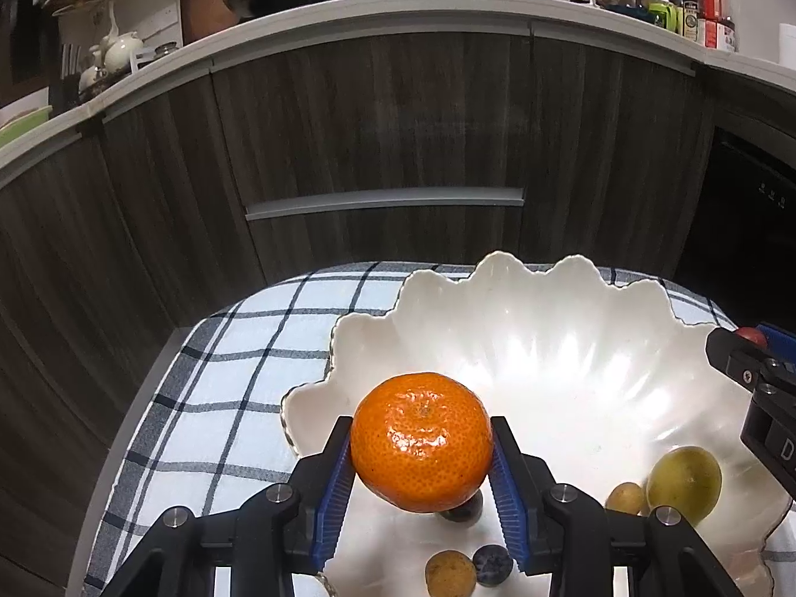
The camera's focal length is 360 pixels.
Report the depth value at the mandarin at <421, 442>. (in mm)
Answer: 92 millimetres
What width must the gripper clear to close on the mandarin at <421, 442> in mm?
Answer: 41 millimetres
